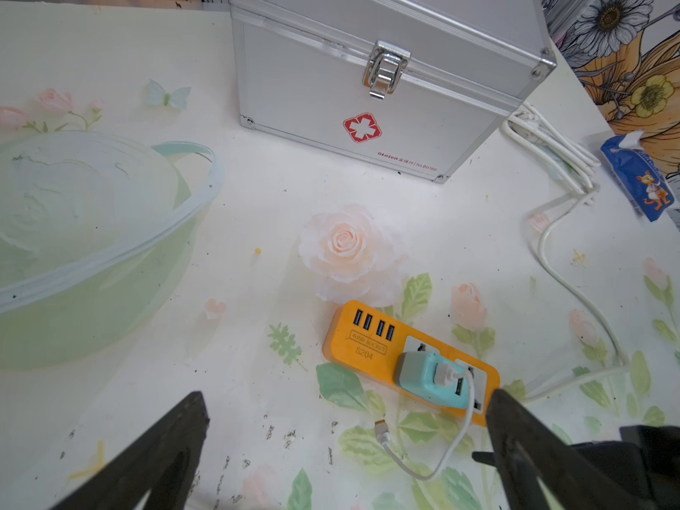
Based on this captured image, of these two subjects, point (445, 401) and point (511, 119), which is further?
point (511, 119)

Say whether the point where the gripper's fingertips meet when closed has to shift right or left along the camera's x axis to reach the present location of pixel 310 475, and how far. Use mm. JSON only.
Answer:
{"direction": "left", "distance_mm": 27}

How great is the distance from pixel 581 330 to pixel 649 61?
0.528 m

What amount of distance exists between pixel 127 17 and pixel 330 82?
0.273 m

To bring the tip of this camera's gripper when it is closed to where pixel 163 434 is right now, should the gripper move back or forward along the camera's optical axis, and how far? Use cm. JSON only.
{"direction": "back", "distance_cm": 1.8}

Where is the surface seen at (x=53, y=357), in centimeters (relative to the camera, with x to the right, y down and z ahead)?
(-21.0, 7.0, 22.1)

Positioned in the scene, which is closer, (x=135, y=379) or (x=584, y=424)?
(x=135, y=379)

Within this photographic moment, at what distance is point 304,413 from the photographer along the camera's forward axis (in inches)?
9.64

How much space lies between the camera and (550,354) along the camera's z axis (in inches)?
12.60

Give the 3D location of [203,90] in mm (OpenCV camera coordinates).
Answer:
(-153, -174, 325)

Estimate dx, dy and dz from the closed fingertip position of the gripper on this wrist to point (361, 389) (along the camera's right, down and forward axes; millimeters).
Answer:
(16, 66, 165)

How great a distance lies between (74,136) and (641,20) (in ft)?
2.924

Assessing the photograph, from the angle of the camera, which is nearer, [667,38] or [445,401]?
[445,401]

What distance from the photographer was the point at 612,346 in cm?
34.4

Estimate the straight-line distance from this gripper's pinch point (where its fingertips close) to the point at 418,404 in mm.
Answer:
203

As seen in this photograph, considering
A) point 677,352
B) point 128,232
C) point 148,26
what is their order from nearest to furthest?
point 128,232
point 148,26
point 677,352

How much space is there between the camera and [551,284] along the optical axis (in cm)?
35.4

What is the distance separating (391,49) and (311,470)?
31.8 centimetres

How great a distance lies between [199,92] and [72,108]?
0.380 feet

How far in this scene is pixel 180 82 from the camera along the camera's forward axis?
1.055 ft

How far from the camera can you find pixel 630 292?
38.2 cm

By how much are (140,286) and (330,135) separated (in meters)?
0.225

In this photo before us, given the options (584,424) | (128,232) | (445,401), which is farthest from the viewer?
(584,424)

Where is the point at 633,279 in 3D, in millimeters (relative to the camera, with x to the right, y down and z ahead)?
(419, 32, 392)

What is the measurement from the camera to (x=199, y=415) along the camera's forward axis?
0.095 m

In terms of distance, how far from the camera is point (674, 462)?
0.452 ft

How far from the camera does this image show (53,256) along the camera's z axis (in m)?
0.242
